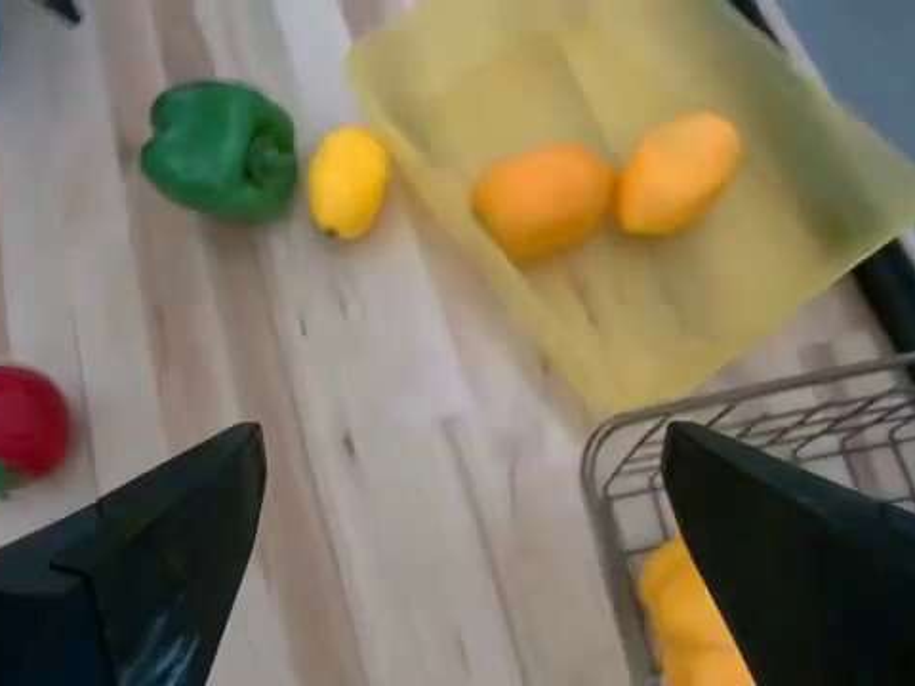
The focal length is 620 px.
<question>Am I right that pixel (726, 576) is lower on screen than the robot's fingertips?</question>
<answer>Yes.</answer>
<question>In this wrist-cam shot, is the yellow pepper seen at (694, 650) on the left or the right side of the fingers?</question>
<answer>right</answer>
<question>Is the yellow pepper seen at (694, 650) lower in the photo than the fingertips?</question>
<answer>Yes.</answer>
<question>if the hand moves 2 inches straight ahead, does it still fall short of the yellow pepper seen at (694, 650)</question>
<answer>Yes.</answer>
